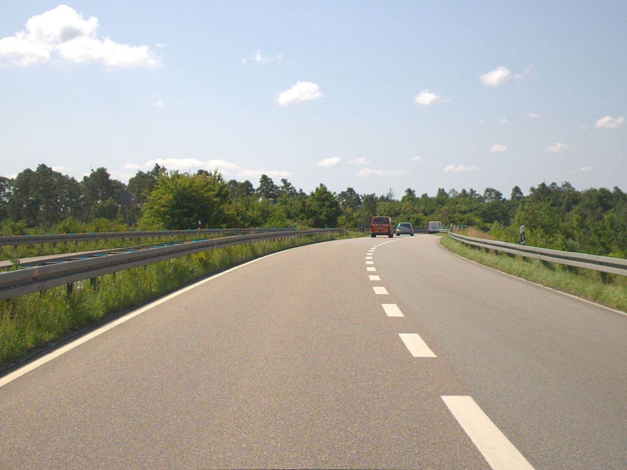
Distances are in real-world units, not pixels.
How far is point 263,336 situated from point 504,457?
8.50 metres

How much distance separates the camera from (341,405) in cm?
1086

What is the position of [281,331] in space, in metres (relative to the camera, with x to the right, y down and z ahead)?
(-0.43, 1.26, 17.67)

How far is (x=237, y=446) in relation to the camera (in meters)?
8.97

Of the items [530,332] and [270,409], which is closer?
[270,409]

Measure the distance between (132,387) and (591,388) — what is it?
13.6 feet

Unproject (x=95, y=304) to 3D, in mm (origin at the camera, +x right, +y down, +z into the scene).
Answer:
(-2994, 954, 18367)

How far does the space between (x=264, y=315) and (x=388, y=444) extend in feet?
38.2

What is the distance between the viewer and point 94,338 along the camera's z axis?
16.2 metres

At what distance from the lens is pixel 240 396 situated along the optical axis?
1129 cm

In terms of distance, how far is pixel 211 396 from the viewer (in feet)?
37.1

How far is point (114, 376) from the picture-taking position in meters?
12.6

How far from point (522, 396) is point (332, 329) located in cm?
663

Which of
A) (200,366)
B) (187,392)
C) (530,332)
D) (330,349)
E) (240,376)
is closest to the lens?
(187,392)

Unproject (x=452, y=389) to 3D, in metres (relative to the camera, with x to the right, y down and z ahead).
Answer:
(1.23, 1.36, 11.88)

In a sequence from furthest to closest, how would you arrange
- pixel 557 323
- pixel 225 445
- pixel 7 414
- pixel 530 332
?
pixel 557 323, pixel 530 332, pixel 7 414, pixel 225 445

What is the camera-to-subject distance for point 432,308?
73.5 ft

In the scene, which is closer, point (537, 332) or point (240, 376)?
point (240, 376)

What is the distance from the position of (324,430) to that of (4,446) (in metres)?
2.28

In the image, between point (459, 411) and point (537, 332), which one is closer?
point (459, 411)

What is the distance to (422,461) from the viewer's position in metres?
8.43

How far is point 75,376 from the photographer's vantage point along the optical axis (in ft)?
41.4

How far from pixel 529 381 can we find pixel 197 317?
793 cm
